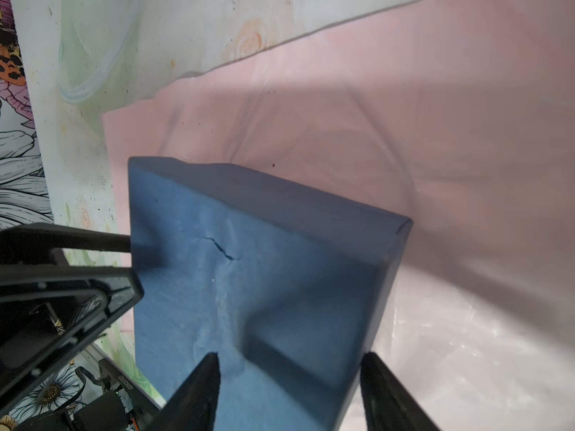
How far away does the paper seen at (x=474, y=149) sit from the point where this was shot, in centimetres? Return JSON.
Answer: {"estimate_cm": 10.5}
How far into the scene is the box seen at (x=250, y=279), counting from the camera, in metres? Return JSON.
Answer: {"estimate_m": 0.093}
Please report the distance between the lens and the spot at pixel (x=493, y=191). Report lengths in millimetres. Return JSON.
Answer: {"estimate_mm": 104}
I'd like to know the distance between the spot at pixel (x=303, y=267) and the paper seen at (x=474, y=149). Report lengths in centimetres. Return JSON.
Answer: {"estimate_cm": 9.1}
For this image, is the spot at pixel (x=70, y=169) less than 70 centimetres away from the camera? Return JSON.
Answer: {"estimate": true}
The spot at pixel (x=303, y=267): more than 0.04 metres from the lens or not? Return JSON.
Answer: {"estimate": true}
